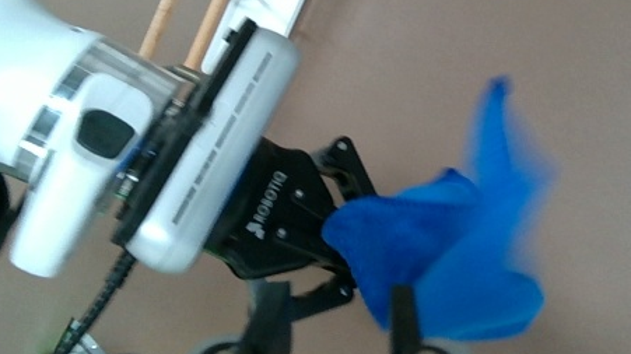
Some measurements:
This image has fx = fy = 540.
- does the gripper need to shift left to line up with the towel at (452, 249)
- no
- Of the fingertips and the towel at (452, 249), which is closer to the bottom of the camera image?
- the fingertips
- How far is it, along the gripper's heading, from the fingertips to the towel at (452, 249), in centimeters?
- about 3.8 centimeters
